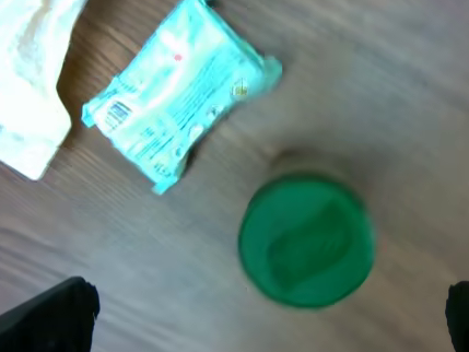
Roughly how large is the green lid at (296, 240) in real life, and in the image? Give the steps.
True span ≈ 6.3 cm
Edge pixels: (237, 240), (374, 240)
Span in the image = 374 - 237 = 137 px
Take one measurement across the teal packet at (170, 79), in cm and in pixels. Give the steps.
True span ≈ 6.2 cm
Edge pixels: (141, 50), (214, 123)
Span in the image = sqrt((214 - 141)^2 + (123 - 50)^2) = 103 px
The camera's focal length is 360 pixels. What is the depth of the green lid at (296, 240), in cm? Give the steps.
Distance = focal length * true span / span in the image = 360 * 6.3 / 137 = 16.6 cm
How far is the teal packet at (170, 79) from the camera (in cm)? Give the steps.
Distance = focal length * true span / span in the image = 360 * 6.2 / 103 = 21.7 cm
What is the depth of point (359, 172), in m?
0.24
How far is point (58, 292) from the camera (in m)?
0.08
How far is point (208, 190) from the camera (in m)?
0.25
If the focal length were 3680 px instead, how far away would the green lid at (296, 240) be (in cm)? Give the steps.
Distance = focal length * true span / span in the image = 3680 * 6.3 / 137 = 169.2 cm
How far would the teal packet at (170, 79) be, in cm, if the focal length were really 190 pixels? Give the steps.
Distance = focal length * true span / span in the image = 190 * 6.2 / 103 = 11.4 cm
